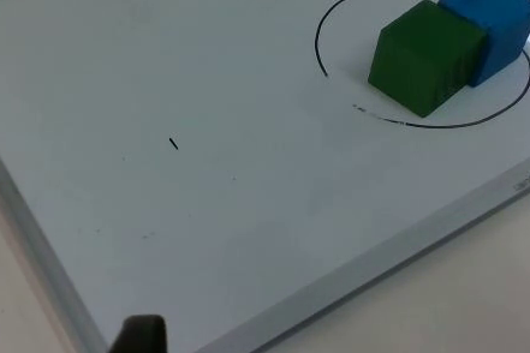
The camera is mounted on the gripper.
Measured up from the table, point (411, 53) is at 1.9 in.
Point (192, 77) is 0.0 in above the table.
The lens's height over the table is 15.0 in.
